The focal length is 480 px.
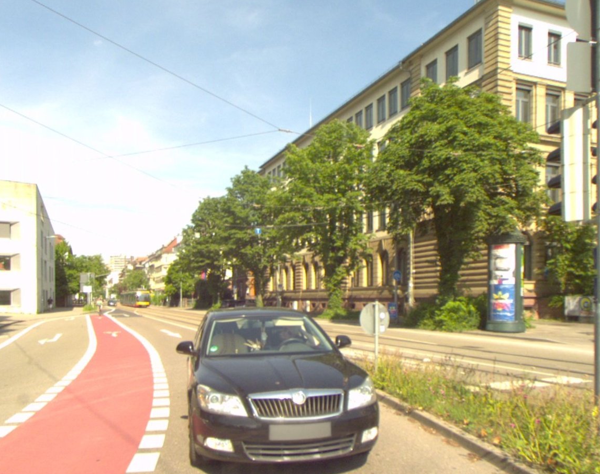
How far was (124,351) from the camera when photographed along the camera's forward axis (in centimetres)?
1484

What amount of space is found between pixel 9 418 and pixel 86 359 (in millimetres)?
7029

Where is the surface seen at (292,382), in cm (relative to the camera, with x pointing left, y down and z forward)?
(9, 135, 429)

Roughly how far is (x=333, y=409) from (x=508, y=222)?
66.3ft

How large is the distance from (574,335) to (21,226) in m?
48.4

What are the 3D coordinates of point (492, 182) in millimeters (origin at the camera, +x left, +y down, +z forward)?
(-9451, -2514, 25811)

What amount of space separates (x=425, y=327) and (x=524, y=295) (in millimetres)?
4934

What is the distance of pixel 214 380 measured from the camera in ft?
13.7

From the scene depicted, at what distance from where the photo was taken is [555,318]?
2939cm

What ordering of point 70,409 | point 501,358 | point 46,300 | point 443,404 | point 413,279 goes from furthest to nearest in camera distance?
point 46,300 → point 413,279 → point 501,358 → point 70,409 → point 443,404

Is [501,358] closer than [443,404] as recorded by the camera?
No

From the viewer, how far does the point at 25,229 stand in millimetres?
47138

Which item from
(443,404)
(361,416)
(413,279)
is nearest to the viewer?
(361,416)

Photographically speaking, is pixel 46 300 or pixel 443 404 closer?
pixel 443 404

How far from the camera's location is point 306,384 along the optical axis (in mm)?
4169

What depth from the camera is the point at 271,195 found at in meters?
39.8

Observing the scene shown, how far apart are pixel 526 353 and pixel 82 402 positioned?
41.2 feet

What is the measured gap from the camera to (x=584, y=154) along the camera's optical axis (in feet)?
15.7

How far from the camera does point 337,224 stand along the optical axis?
41271 mm

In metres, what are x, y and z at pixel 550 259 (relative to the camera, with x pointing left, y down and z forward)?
(-15.50, 1.65, 32.02)

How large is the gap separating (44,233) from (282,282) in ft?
96.6

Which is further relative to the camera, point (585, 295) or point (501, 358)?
point (585, 295)

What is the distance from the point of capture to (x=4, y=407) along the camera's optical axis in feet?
23.0
